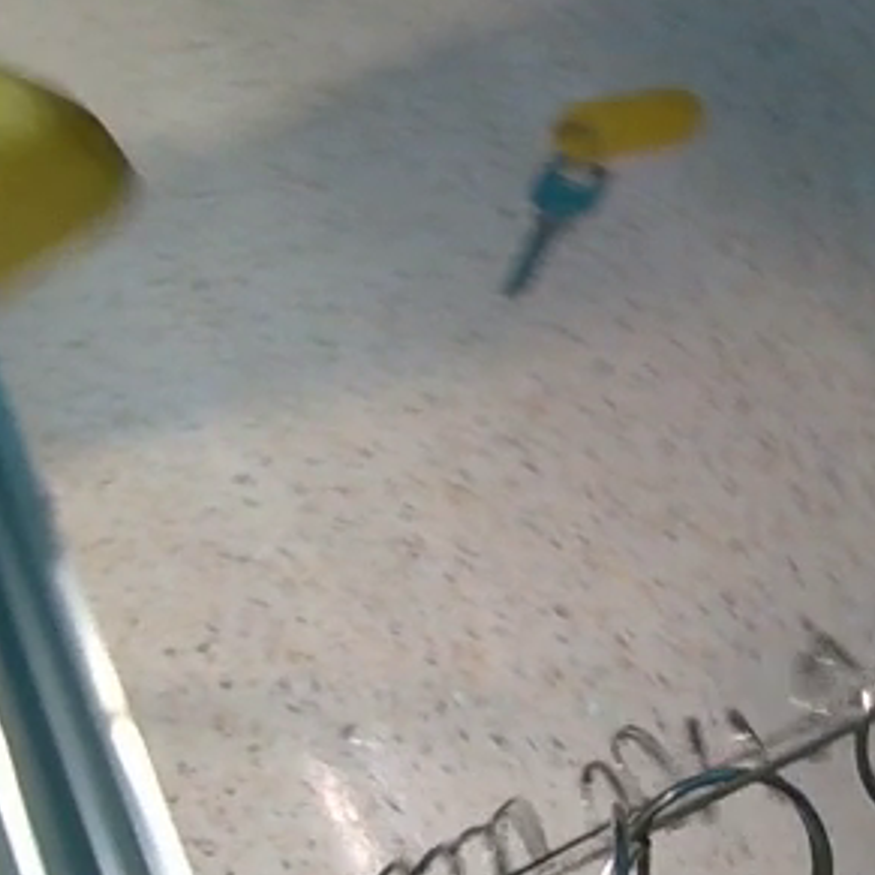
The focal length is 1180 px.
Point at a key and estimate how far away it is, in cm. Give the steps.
Position in the image: (566, 187)
Opposite edges: (514, 296), (580, 165)
Span in the image = √((580 - 514)² + (296 - 165)²) = 147 px
True span ≈ 5.0 cm
Depth = focal length · true span / span in the image = 1180 · 5.0 / 147 = 40.1 cm
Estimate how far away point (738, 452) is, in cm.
33.3
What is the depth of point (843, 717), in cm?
29.7
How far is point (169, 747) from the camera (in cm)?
36.3
